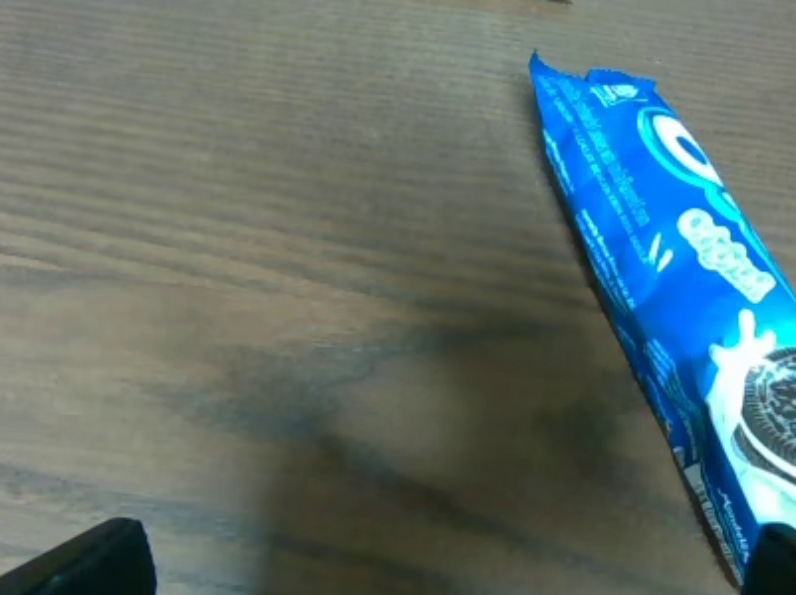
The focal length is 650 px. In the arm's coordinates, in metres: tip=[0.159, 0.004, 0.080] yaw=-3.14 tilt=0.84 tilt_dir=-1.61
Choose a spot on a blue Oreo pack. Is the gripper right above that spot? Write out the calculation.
Blue Oreo pack: pixel (709, 324)
Spot straight below the gripper: (424, 571)
Gap right in the picture: about 0.073 m
Gap up in the picture: about 0.061 m
Picture right, in the arm's axes = (cos(yaw), sin(yaw)) = (cos(-3.14), sin(-3.14)) = (-1.000, -0.002)
Picture up, in the arm's axes = (-sin(yaw), cos(yaw)) = (0.002, -1.000)
Move = gap right * picture right + gap up * picture up = 0.073 * (-1.000, -0.002) + 0.061 * (0.002, -1.000) = (-0.073, -0.061) m
Target = tip + move = (0.159, 0.004) + (-0.073, -0.061) = (0.086, -0.057) m
Length of the move = sqrt((-0.073)^2 + (-0.061)^2) = 0.095 m
Lined up (within 0.02 m)? 0.095 >= 0.02, so no
